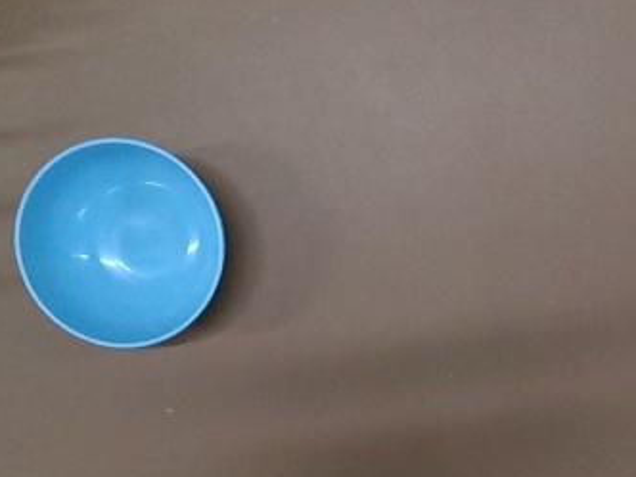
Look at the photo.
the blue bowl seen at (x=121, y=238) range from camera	51 cm
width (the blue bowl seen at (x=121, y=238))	13 cm
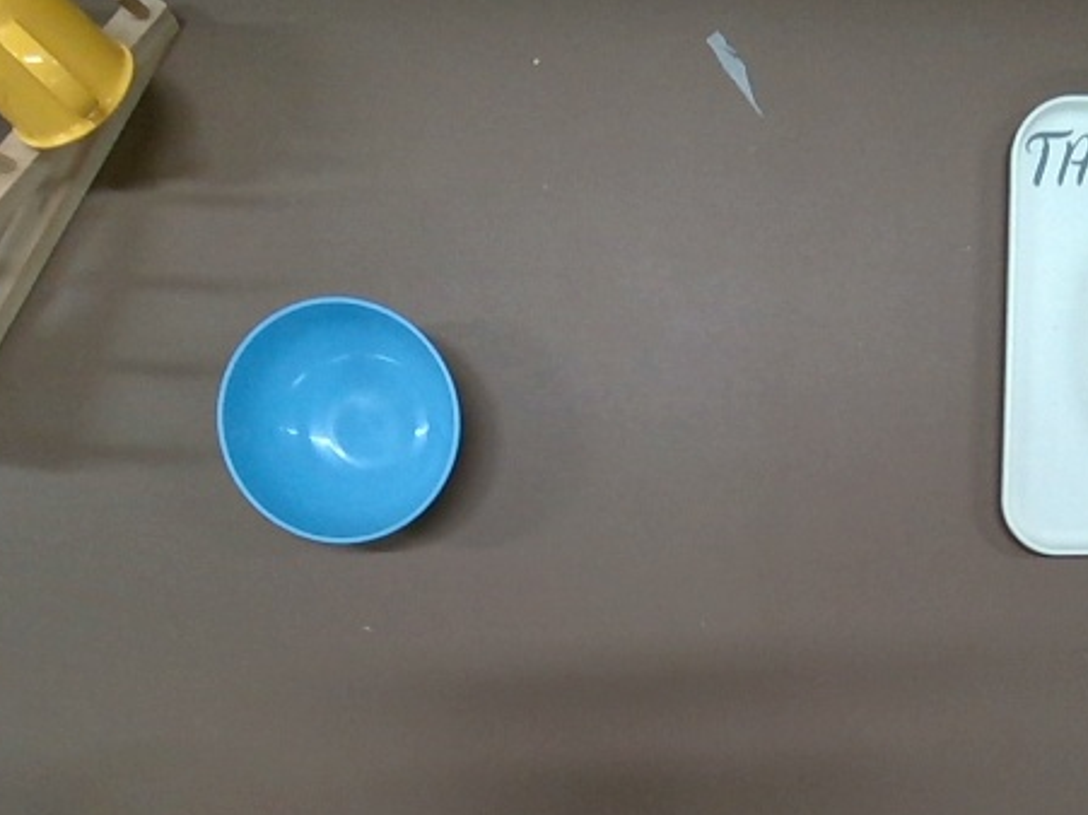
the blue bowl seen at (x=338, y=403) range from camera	55 cm
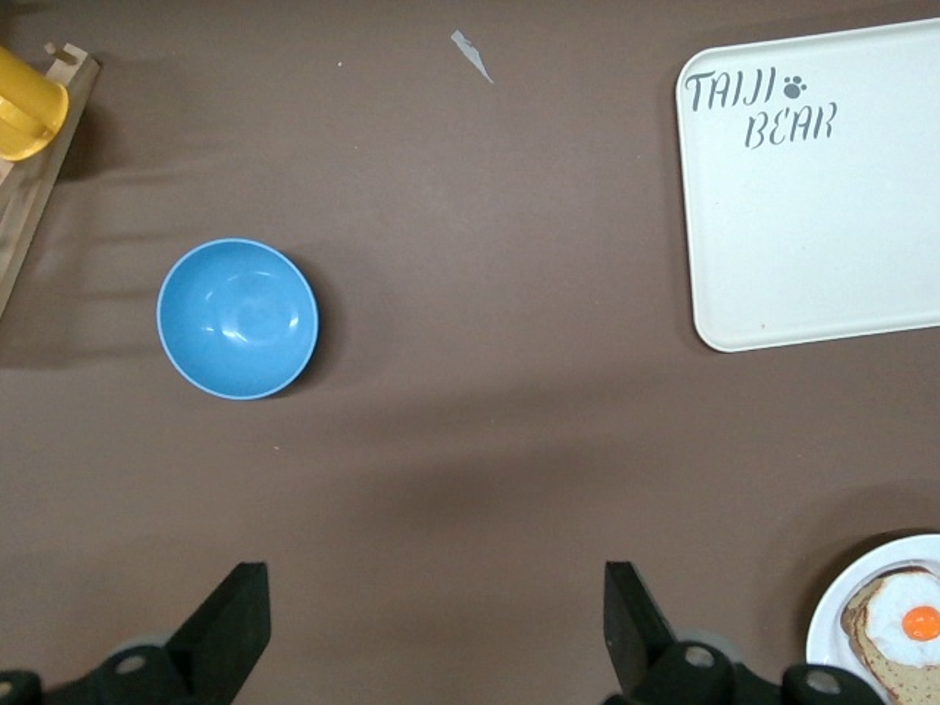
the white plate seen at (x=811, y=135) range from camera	50 cm
